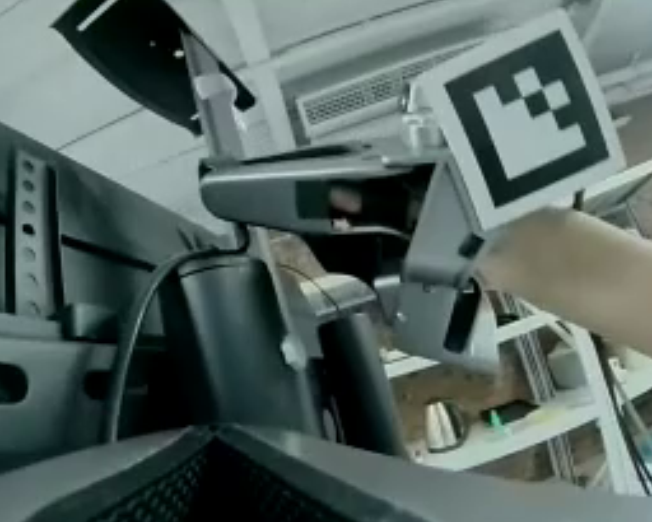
depth of the spot at pixel (x=258, y=85) (cm) ... 162.7
the spot at pixel (x=495, y=118) depth (cm) ... 14.1
the spot at pixel (x=189, y=151) z-depth (cm) ... 208.1
depth at the spot at pixel (x=360, y=36) (cm) ... 156.7
the spot at pixel (x=52, y=202) camera distance (cm) ... 18.8
distance the spot at pixel (x=189, y=151) to the spot at pixel (x=495, y=118) (cm) ... 219.2
the spot at pixel (x=258, y=85) → the spot at pixel (x=360, y=36) length (cm) ... 49.3
further back: the spot at pixel (x=184, y=296) or the spot at pixel (x=67, y=34) ... spot at pixel (x=67, y=34)
